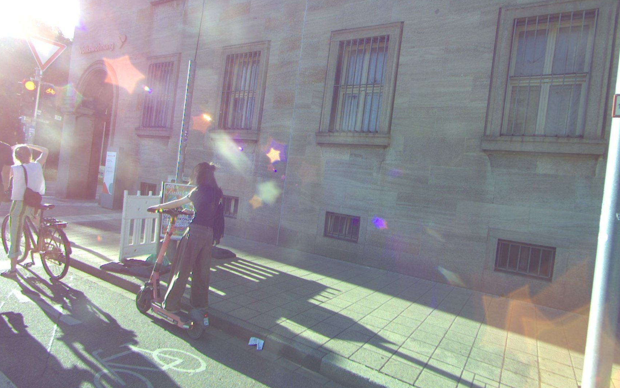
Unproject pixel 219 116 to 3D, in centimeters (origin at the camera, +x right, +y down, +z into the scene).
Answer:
(-239, -198, 948)

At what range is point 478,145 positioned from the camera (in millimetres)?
6303

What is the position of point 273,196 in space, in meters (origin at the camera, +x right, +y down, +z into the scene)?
(-0.86, 0.05, 8.54)

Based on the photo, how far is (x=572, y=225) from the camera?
5526 millimetres

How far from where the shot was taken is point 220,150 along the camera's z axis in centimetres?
955

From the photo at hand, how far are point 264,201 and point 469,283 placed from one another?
4.76 m

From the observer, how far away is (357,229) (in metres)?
7.65

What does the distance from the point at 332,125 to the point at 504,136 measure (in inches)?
134

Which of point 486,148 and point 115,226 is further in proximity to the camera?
point 115,226

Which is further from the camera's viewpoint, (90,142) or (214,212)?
(90,142)

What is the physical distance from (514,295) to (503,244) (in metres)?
0.81

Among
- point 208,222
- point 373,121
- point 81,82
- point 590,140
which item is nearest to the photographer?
point 208,222

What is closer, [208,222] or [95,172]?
[208,222]

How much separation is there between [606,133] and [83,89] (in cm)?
1567

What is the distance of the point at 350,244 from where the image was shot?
7409 mm

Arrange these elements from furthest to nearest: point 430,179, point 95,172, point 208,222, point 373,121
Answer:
point 95,172, point 373,121, point 430,179, point 208,222

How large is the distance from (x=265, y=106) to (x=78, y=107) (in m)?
9.05

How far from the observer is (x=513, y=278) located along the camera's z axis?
19.2 ft

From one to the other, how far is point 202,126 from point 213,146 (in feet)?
2.37

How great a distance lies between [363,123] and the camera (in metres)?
7.38

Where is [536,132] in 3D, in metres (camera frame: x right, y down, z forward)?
(3.87, -1.01, 6.14)

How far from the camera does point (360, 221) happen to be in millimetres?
7454

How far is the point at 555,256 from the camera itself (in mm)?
5723
